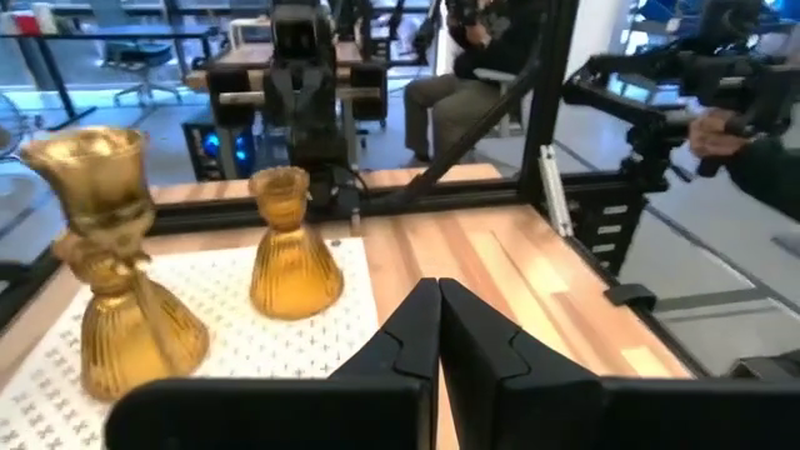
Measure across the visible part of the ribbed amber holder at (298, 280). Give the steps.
Real size ≈ 11.1 cm
Edge pixels: (296, 168), (296, 319)
Size in the image = 319 − 168 = 151 px
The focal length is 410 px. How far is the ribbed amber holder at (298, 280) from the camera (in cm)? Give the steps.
Depth = focal length × real size ÷ size in the image = 410 × 11.1 ÷ 151 = 30.1 cm
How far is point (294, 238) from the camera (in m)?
0.299
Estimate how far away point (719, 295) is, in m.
1.998
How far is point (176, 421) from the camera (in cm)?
3.6
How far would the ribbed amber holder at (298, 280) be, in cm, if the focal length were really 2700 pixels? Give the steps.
Depth = focal length × real size ÷ size in the image = 2700 × 11.1 ÷ 151 = 198.5 cm
